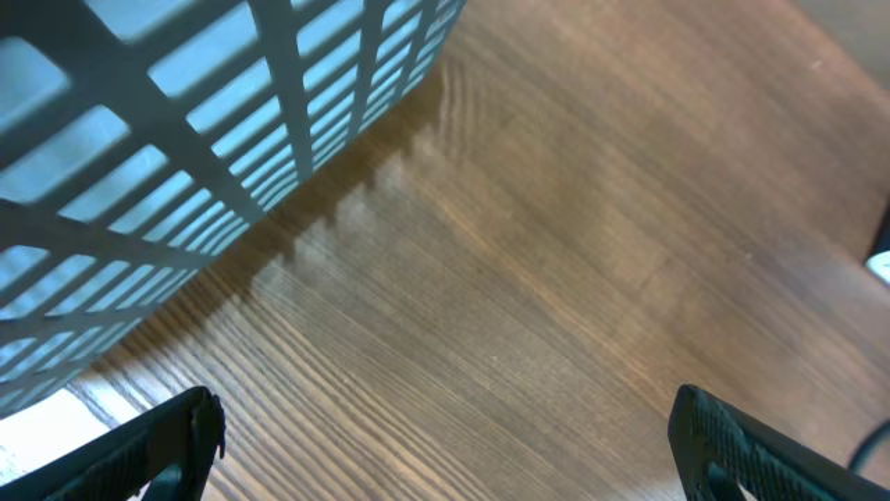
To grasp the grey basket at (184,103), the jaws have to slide left.
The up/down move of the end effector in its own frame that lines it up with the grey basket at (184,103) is fifty-seven millimetres up.
